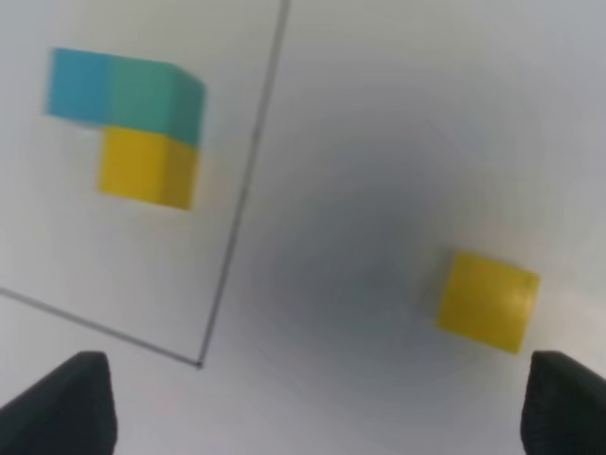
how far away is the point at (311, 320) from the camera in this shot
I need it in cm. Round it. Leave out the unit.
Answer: 33
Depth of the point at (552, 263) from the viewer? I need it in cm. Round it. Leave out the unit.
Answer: 29
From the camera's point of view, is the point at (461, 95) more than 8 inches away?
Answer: Yes.
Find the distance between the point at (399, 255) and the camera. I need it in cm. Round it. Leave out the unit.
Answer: 31
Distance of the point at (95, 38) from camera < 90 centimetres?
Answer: Yes.
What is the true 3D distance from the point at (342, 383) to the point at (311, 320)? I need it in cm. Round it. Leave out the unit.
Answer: 4
